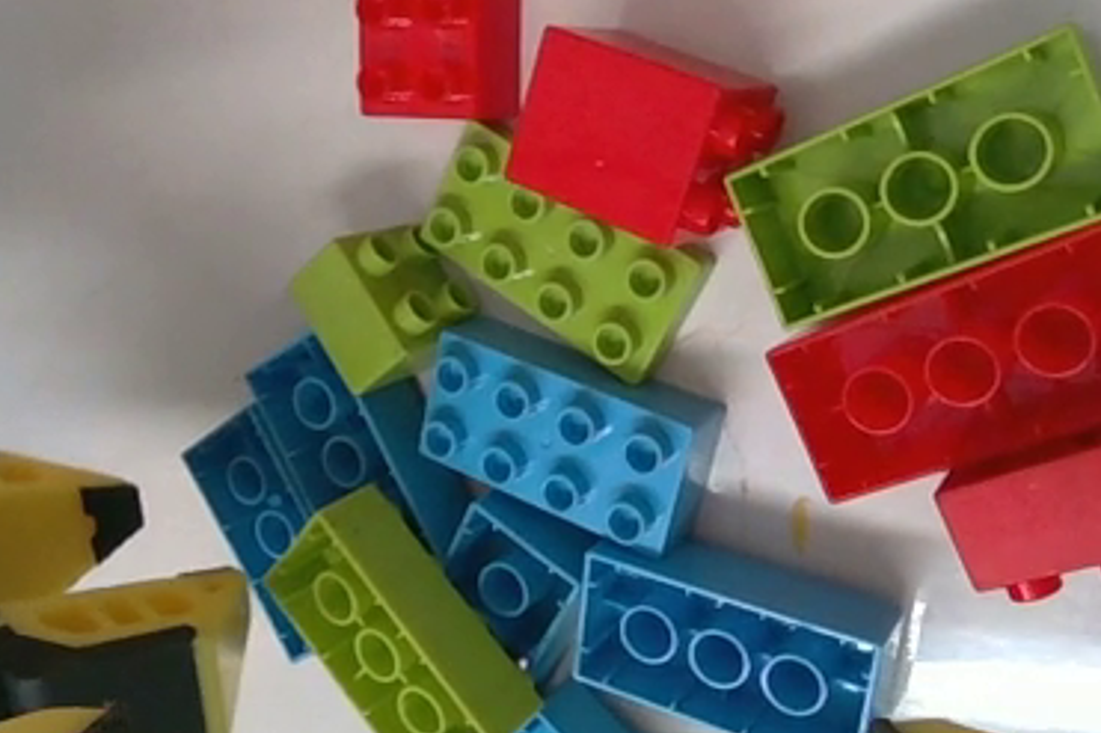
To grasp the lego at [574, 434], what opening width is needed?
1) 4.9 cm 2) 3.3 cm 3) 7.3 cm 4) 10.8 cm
2)
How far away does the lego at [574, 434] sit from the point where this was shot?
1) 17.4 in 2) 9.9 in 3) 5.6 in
2)
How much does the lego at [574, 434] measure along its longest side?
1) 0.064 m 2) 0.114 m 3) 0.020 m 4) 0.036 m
1)
